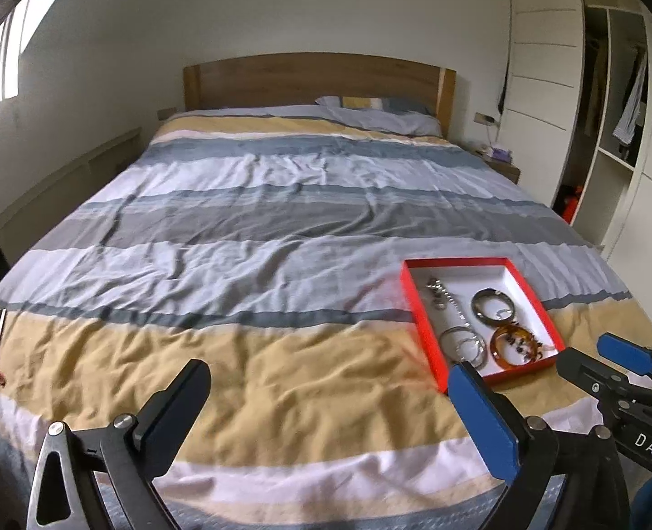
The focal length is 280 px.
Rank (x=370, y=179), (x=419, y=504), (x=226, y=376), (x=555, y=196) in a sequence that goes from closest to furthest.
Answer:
(x=419, y=504) < (x=226, y=376) < (x=370, y=179) < (x=555, y=196)

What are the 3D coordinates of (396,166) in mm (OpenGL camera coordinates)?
(243, 344, -904)

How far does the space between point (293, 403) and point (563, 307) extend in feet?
1.57

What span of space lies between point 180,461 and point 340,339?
22.9cm

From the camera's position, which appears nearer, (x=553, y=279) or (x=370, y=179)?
(x=553, y=279)

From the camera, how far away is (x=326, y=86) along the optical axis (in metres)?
1.56

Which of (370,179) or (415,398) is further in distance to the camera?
(370,179)

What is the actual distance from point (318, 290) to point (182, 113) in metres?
1.62

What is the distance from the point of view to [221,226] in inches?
20.86

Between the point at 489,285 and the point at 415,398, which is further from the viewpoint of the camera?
the point at 489,285

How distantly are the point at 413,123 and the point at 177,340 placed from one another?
1.65 m

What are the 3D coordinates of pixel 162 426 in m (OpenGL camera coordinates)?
(-0.049, -0.047, -0.062)

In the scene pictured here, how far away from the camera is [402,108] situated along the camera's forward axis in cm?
154.7

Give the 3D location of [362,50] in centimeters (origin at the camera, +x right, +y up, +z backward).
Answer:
(23.3, 142.1, -143.3)

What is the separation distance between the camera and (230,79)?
1.48 metres

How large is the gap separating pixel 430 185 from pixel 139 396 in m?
0.83

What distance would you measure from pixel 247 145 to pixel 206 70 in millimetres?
1005

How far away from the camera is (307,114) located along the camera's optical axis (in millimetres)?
1397

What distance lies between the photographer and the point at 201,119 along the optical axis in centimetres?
129.2

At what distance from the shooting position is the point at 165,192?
67.7 centimetres

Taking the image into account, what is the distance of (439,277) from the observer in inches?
16.73

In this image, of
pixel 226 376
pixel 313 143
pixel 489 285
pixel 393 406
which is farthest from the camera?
pixel 313 143

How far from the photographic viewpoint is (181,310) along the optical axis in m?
0.35
